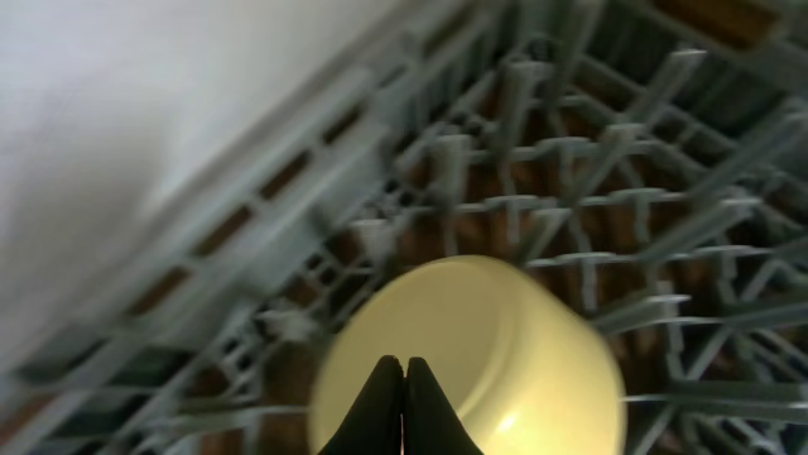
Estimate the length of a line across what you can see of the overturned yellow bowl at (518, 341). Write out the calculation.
Real size: about 11.6 cm
Edges: (328, 355), (611, 355)
Size in pixels = 611 - 328 = 283 px
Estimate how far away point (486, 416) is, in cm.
13.7
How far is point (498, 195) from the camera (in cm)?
26.3
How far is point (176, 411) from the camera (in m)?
0.226
